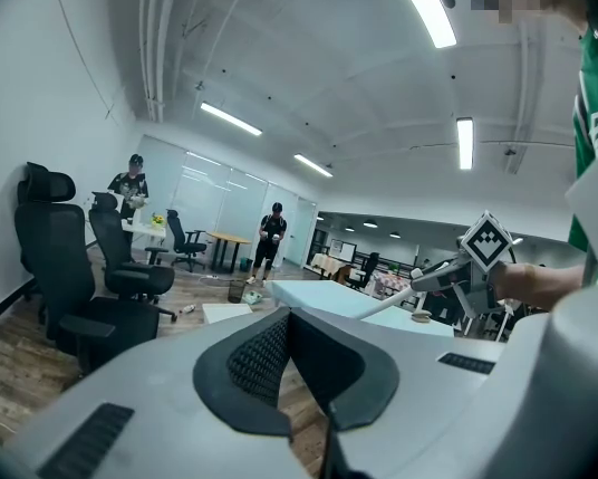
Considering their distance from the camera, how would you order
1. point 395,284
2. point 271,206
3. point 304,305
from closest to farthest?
1. point 304,305
2. point 395,284
3. point 271,206

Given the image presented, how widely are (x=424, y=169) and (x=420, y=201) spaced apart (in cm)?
77.8

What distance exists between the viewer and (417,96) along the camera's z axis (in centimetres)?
181.4

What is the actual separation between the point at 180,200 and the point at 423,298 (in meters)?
4.985

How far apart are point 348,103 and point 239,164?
8.995 feet

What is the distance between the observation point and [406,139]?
292.8cm

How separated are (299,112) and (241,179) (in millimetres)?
2048

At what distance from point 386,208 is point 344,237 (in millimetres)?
2252

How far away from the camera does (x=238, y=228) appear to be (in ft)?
12.933

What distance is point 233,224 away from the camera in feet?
12.660

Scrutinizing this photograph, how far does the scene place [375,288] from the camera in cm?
309.3

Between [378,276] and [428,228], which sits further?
[428,228]

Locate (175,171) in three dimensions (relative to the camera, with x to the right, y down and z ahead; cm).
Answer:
(-252.5, -137.3, 278.7)

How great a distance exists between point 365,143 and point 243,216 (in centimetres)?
349.1

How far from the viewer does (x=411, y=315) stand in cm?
112.3

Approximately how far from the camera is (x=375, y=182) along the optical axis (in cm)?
418.2

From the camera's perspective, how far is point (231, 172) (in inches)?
141.17

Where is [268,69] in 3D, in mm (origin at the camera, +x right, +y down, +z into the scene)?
(-469, -2819, 1997)

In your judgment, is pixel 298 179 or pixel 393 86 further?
pixel 298 179

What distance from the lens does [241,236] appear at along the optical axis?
4.034 m

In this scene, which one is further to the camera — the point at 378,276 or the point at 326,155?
the point at 326,155

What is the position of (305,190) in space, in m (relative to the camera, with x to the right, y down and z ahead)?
(0.205, -1.547, 5.173)

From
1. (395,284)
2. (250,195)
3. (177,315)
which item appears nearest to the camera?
(177,315)
